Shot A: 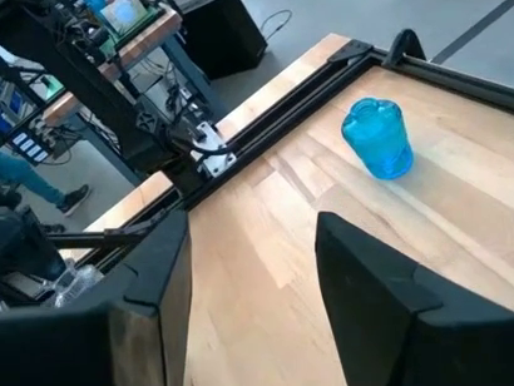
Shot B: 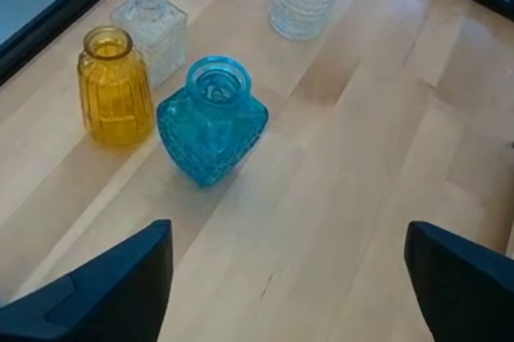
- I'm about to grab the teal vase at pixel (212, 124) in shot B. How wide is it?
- The span of the teal vase at pixel (212, 124) in shot B from edge to edge is 0.08 meters.
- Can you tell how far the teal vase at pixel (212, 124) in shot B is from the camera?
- The teal vase at pixel (212, 124) in shot B lies at roughly 0.33 meters from the camera.
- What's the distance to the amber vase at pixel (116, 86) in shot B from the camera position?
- The amber vase at pixel (116, 86) in shot B lies at roughly 0.35 meters from the camera.
